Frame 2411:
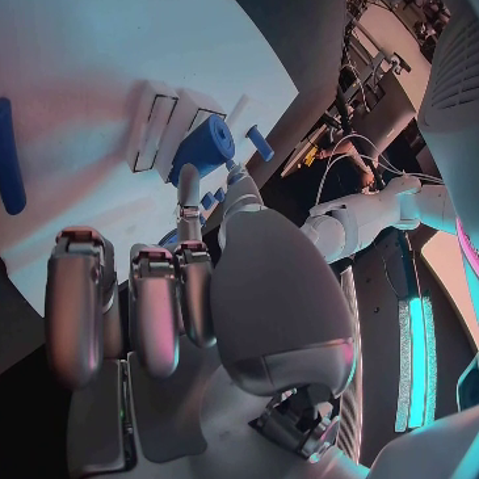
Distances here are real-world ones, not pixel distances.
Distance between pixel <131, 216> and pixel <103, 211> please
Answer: 4.4 centimeters
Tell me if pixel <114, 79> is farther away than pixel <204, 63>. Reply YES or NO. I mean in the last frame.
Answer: NO
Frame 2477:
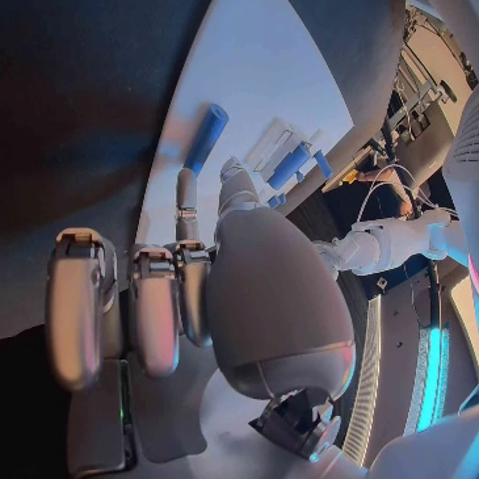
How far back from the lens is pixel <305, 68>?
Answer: 11.7 centimeters
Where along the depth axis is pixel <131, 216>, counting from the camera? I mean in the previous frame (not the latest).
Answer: 17.1 centimeters
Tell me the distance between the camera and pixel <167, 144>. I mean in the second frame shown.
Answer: 10.7 centimeters
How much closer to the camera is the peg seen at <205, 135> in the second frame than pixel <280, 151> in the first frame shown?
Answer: 40.7 centimeters
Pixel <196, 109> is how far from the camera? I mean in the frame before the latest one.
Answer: 10.6 centimeters
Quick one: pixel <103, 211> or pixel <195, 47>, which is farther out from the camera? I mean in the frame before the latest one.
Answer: pixel <103, 211>
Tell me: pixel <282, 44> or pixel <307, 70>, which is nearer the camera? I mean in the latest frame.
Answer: pixel <282, 44>
